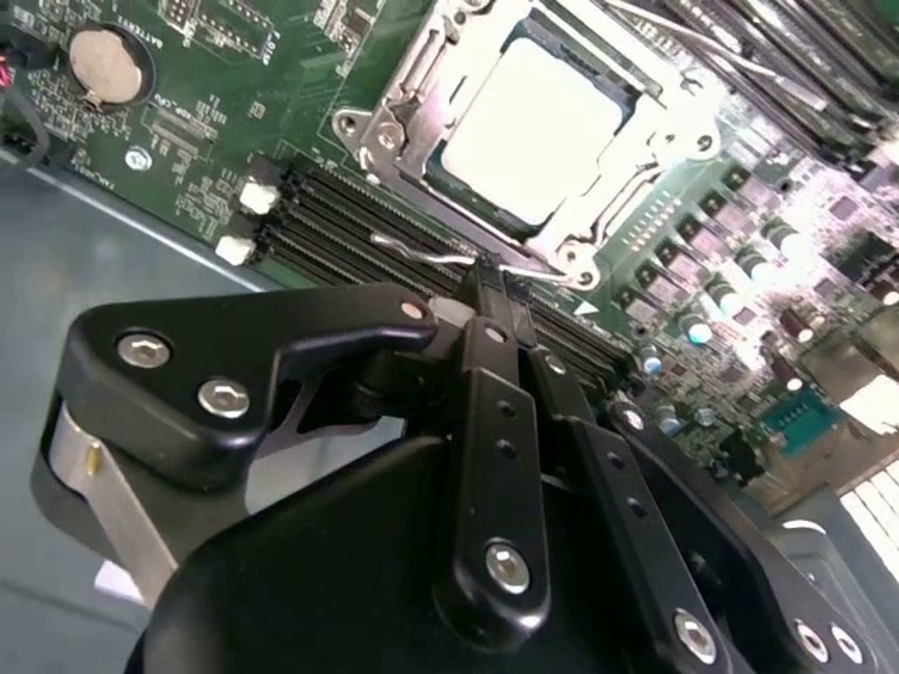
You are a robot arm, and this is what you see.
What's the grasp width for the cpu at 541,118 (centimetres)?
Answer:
approximately 4.1 cm
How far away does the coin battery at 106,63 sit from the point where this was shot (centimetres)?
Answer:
approximately 15.8 cm
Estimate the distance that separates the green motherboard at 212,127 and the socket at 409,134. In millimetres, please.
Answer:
approximately 62 mm
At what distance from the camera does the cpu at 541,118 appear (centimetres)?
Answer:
approximately 16.0 cm
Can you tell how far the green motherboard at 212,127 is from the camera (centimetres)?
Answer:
approximately 17.2 cm
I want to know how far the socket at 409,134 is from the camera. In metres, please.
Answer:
approximately 0.165 m
